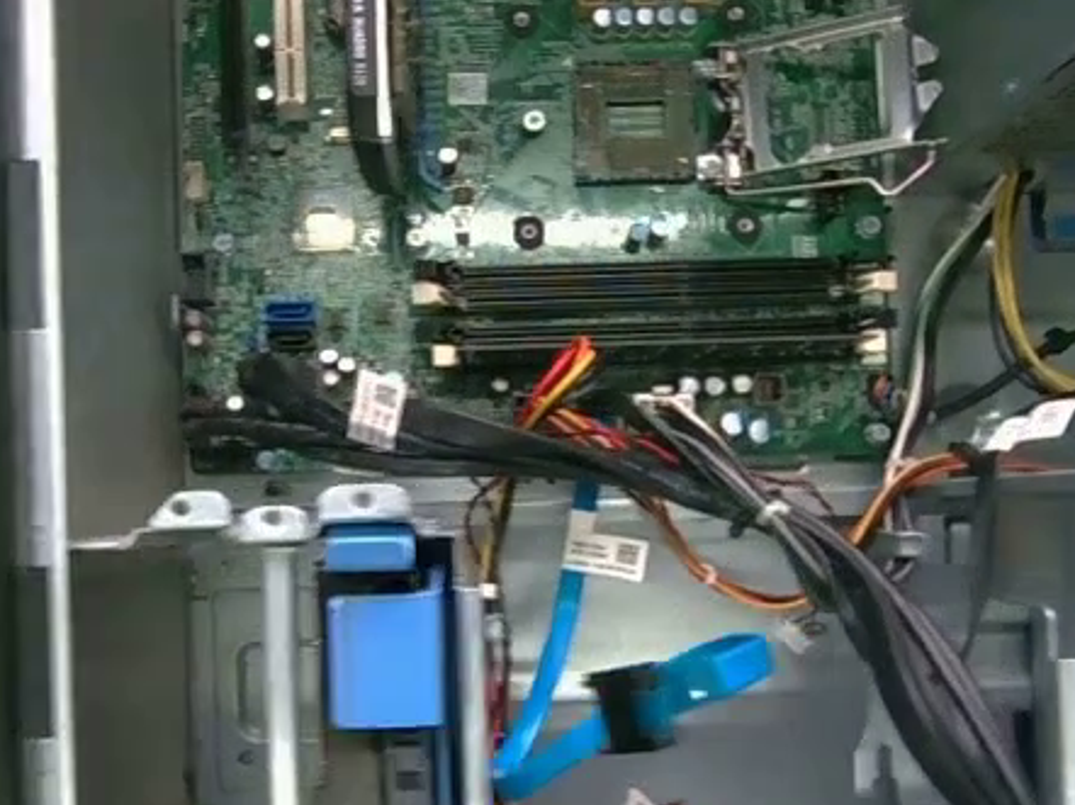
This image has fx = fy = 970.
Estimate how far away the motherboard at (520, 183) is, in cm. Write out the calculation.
True size: about 23.6 cm
Opposite edges: (183, 183), (886, 183)
Size in the image = 886 - 183 = 703 px
Depth = focal length * true size / size in the image = 970 * 23.6 / 703 = 32.6 cm
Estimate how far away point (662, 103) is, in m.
0.334
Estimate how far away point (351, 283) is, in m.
0.332
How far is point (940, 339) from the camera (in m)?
0.342
